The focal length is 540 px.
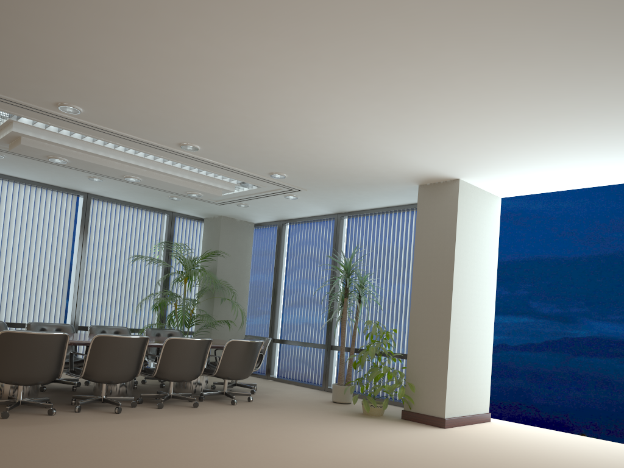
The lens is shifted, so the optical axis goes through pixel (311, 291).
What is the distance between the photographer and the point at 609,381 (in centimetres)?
2871

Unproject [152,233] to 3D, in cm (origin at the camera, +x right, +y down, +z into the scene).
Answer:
(-302, -110, 1014)

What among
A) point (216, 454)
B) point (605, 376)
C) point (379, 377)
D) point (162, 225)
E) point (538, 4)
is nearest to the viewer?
point (538, 4)

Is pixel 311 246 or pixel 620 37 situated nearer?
pixel 620 37

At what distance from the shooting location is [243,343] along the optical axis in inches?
273

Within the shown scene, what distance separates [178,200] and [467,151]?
203 inches

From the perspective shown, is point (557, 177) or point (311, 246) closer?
point (557, 177)

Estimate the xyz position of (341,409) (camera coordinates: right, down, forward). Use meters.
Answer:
(0.40, 1.60, 7.25)

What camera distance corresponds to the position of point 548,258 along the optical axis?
30.4 m

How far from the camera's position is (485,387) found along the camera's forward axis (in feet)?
23.4

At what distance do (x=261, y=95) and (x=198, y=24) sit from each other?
3.60 feet

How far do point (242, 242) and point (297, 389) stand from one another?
3.24 m

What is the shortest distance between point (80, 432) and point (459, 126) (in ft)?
14.5

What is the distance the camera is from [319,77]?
416 centimetres

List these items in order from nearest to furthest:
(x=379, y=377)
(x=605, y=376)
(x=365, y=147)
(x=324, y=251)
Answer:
1. (x=365, y=147)
2. (x=379, y=377)
3. (x=324, y=251)
4. (x=605, y=376)

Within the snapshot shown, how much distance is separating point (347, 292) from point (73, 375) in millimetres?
3797

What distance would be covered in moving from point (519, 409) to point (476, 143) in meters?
28.0

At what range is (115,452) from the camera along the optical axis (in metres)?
4.27

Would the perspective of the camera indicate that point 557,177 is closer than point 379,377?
Yes

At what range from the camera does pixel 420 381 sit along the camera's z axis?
22.1ft

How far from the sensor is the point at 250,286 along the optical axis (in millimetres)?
11067

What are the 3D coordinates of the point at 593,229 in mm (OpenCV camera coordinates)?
(15552, -3407, 29652)

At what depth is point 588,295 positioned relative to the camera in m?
29.5
